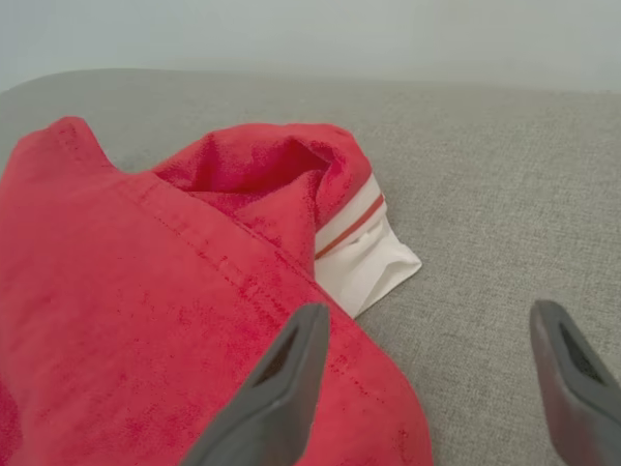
How far is pixel 446,428 located from the garment at pixel 128,348?
0.104 metres
How far is pixel 132,462 located from pixel 442,139?
0.204 metres
How far is pixel 601,327 located from pixel 379,65?
0.407 metres
How far is pixel 524,144 located from pixel 364,441?
0.179 metres
Tell me: the garment at pixel 128,348 or pixel 364,441, which is nearer the camera?
Pixel 364,441
